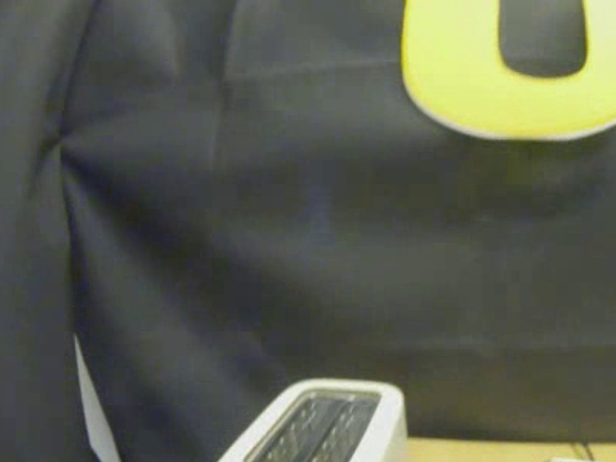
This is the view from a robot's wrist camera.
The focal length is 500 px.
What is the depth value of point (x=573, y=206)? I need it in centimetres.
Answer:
49.6 centimetres.
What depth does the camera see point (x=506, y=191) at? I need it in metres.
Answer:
0.523 metres.
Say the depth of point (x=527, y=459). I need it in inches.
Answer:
20.0 inches.
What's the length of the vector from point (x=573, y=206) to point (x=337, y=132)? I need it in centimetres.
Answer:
29.5 centimetres.
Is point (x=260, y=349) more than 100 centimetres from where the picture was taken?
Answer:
No.
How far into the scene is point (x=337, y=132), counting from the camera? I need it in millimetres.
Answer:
588 millimetres.
